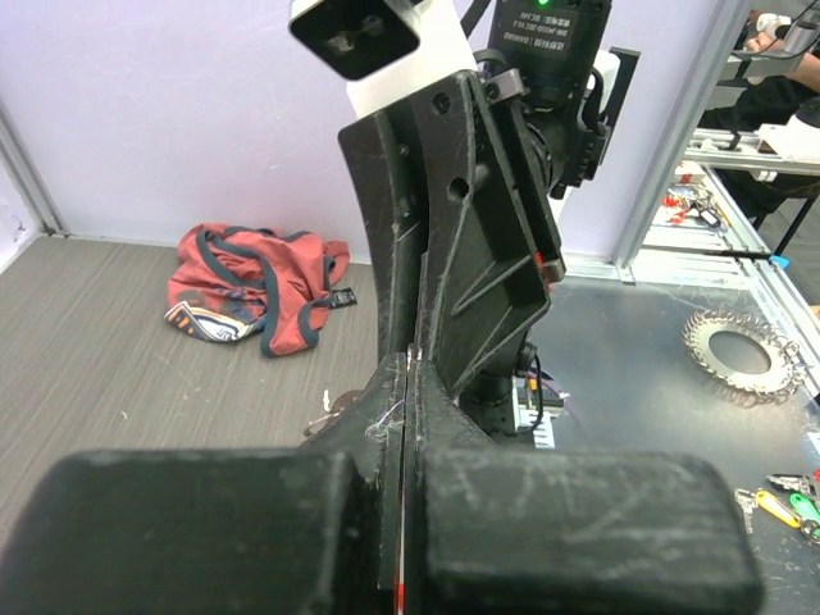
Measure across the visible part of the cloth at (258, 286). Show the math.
Actual size ≈ 22.7 cm
Edges: (180, 267), (329, 304)
Apparent size = √((329 − 180)² + (304 − 267)²) = 154 px
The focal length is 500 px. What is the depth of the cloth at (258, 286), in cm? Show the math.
Distance = focal length × actual size ÷ apparent size = 500 × 22.7 ÷ 154 = 73.7 cm
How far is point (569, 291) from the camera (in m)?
0.819
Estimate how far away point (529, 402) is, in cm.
65.5
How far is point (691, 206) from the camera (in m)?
1.007
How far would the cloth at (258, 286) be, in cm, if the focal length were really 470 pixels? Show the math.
Distance = focal length × actual size ÷ apparent size = 470 × 22.7 ÷ 154 = 69.3 cm
